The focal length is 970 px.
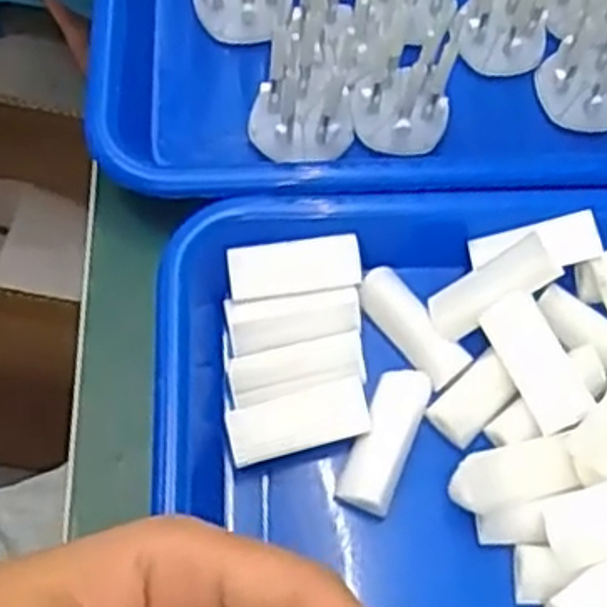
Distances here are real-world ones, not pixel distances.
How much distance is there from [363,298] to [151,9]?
0.501ft

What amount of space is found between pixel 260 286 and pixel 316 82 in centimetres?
9.0

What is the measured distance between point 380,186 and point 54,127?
45.6 centimetres

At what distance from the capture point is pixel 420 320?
1.108 feet

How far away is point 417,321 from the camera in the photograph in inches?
13.30

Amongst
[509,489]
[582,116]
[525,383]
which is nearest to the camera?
[509,489]

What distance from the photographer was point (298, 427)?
12.60 inches

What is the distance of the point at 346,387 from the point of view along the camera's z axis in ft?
1.07

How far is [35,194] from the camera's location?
91.6cm

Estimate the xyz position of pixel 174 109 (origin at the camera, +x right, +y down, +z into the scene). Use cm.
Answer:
(-5.1, -7.7, 38.7)

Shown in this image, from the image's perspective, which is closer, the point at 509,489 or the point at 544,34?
the point at 509,489

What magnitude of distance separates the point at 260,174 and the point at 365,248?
4.5cm

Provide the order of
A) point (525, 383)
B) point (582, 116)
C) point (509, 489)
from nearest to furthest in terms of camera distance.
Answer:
1. point (509, 489)
2. point (525, 383)
3. point (582, 116)

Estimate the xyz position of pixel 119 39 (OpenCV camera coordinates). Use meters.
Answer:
(-0.072, -0.103, 0.380)

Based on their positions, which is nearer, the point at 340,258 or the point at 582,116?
the point at 340,258

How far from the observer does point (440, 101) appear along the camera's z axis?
360 mm

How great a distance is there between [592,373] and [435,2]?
168mm

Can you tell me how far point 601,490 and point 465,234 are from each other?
99mm

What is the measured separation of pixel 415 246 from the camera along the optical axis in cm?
34.7

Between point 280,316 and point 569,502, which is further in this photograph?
point 280,316

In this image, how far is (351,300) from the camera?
1.104ft

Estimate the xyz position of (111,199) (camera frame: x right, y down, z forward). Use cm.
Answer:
(-6.8, -3.7, 35.0)

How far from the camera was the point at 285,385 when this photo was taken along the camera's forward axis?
32.6cm
